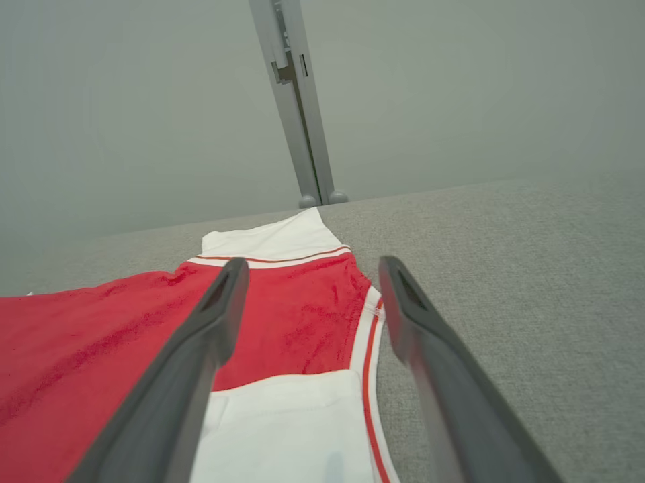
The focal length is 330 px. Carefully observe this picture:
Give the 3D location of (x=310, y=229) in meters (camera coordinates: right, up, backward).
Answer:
(-0.013, 0.013, -0.354)

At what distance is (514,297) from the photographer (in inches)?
9.22

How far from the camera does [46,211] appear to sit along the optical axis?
0.790 m

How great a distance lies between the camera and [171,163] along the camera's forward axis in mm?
689

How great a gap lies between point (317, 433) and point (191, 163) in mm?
639

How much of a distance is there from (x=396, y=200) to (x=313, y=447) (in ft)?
0.930

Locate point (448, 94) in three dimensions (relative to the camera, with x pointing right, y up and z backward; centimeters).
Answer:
(21.2, 24.8, -57.0)

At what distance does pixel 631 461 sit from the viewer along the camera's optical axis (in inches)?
5.90

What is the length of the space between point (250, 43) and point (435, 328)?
608mm

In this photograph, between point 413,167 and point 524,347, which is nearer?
point 524,347

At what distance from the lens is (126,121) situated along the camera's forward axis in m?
0.641

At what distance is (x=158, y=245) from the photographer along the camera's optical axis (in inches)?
15.51

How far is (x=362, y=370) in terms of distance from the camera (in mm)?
204

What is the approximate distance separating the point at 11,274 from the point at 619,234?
2.212 feet

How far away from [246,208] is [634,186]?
62.9cm

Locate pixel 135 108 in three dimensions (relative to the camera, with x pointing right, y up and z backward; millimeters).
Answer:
(-369, 264, -625)

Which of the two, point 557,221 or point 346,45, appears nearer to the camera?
point 557,221

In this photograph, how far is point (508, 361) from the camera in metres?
0.198

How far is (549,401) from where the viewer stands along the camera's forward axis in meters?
0.177

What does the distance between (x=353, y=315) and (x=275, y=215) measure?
0.700 feet

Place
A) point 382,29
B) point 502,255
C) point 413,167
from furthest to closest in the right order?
point 413,167, point 382,29, point 502,255

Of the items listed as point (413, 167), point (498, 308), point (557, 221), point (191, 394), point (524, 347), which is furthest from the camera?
point (413, 167)

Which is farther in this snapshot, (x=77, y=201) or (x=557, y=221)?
(x=77, y=201)
